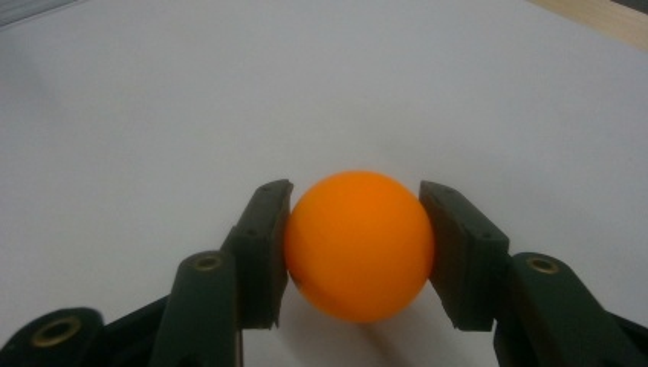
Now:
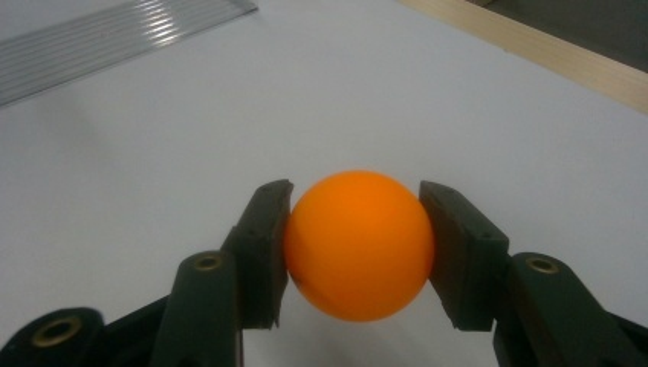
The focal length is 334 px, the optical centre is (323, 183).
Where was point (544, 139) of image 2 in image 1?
[537, 82]
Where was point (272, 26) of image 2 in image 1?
out of view
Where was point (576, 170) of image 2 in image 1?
[571, 113]
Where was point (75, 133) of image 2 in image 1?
[17, 81]
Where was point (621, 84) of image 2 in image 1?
[622, 28]
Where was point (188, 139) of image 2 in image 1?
[146, 86]
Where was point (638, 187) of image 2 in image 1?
[636, 129]
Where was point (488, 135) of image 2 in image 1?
[476, 77]
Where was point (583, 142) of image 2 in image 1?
[578, 84]
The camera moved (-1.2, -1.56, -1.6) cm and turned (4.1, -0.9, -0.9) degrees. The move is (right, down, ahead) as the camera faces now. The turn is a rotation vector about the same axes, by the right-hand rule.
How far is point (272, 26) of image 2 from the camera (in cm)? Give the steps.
Same point in image 1: out of view, so can't triangulate
Depth ≈ 29.1 cm
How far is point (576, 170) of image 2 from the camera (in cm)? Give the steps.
Same point in image 1: (571, 113)
Lens distortion: small
Corrected for the turn = (571, 113) rotated by (-4.1, 0.9, 0.9) degrees = (577, 141)
Parallax in y = 141 - 170 = -29 px
Pixels from centre = 141 - 183 = -42 px
Depth = (focal length * move down - pixels from centre * move ahead) / parallax = (334 * (-1.56) - (-42) * (-1.6)) / (-29) = (-521.04 - 67.2) / (-29) = -588.24 / (-29) = 20.3 cm
